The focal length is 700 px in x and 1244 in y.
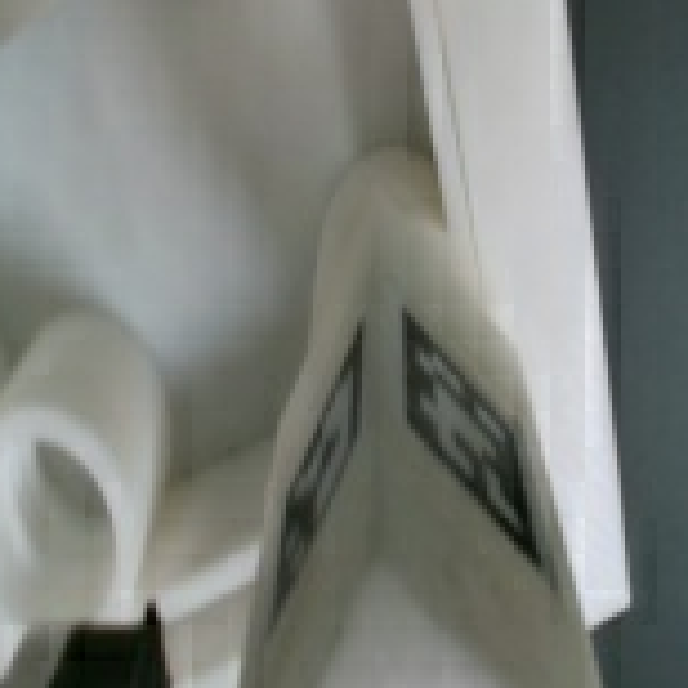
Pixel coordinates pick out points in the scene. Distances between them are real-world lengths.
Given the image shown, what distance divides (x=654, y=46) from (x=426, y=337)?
0.258ft

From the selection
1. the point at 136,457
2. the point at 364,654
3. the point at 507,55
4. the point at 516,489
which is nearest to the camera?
the point at 364,654

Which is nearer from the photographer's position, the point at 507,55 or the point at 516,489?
the point at 516,489

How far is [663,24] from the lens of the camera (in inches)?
5.70

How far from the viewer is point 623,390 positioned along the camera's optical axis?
0.17 meters

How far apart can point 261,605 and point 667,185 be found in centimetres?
10.8

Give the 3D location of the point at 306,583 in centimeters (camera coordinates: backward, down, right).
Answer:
(-8.3, 1.5, -0.4)

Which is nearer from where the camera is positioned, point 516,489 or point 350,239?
point 516,489

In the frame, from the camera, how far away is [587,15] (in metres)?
0.14

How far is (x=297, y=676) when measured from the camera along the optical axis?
0.241 ft

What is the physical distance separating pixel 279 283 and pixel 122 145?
3.6 centimetres

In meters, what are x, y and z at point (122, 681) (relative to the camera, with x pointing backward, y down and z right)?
(-0.077, 0.020, -0.023)

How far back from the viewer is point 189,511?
164mm

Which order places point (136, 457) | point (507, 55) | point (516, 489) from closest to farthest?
point (516, 489) → point (507, 55) → point (136, 457)

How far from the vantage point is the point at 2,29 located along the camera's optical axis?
4.90 inches

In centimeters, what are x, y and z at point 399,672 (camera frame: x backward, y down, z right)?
(-6.6, 1.7, 0.5)

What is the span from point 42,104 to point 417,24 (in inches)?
3.21

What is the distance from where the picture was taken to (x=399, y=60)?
0.15m

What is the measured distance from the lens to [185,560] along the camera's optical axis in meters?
0.15

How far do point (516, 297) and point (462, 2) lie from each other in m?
0.03

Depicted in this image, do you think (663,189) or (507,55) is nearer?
(507,55)

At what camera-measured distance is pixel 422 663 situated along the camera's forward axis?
0.215ft

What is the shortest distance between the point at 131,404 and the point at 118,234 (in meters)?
0.02
